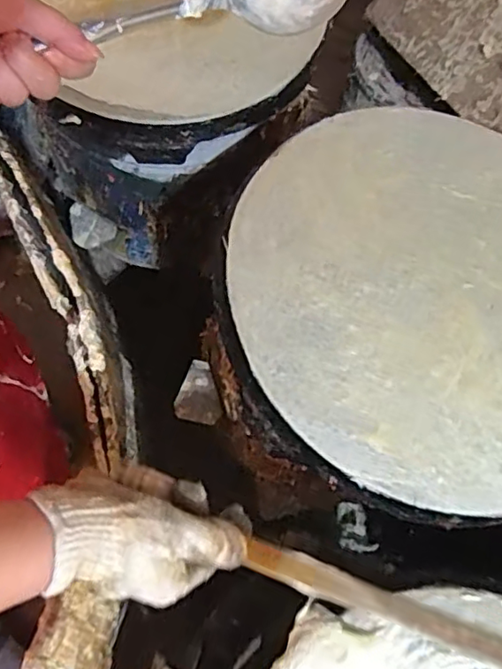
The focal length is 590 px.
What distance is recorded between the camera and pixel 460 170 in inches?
23.34

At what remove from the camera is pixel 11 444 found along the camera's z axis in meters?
0.63

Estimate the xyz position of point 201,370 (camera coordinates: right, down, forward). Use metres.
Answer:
(-0.069, 0.037, 0.793)

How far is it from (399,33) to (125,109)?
2.724 ft

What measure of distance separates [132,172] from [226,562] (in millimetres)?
446

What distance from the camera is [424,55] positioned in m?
1.14

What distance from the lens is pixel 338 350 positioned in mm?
526

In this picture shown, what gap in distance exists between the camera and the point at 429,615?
480 mm

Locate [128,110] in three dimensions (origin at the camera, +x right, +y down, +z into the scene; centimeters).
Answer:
(-12.7, -23.3, 56.1)

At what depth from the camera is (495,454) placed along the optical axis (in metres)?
0.53

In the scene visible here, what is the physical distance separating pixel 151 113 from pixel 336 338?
287mm

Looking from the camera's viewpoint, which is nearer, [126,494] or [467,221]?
[126,494]

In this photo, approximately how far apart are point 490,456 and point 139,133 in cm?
43.7

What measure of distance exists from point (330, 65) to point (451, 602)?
1554 mm

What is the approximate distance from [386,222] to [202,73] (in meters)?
0.24

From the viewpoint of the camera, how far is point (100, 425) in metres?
0.57

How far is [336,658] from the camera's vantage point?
460 millimetres

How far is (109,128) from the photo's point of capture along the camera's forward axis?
574 millimetres

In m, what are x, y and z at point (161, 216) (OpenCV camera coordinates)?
(-0.128, -0.171, 0.796)
